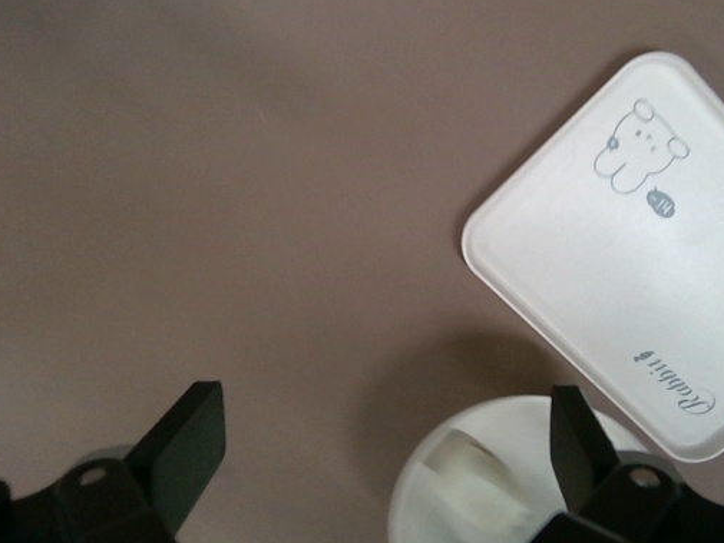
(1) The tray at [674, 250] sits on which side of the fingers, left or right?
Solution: Right
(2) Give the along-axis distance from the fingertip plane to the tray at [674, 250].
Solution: 28.0 cm
